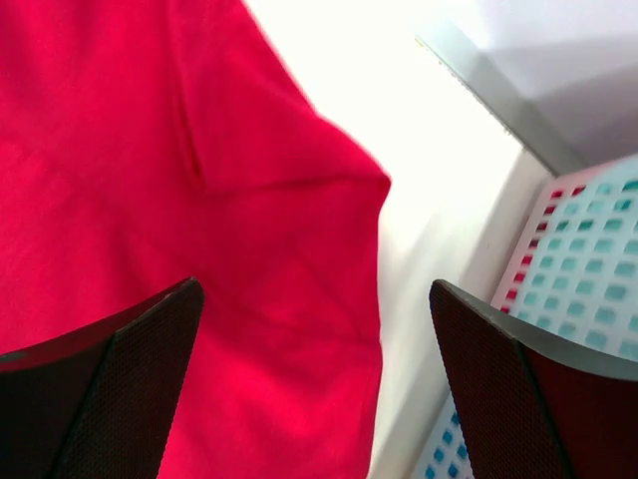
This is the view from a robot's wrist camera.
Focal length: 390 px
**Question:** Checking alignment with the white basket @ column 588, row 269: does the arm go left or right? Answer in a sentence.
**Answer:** To center on the white basket @ column 588, row 269, the arm must translate right.

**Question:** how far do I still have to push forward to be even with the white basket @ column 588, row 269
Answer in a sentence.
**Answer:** Measured along the approach axis, the fingertips are short of the white basket @ column 588, row 269 by 1.8 cm.

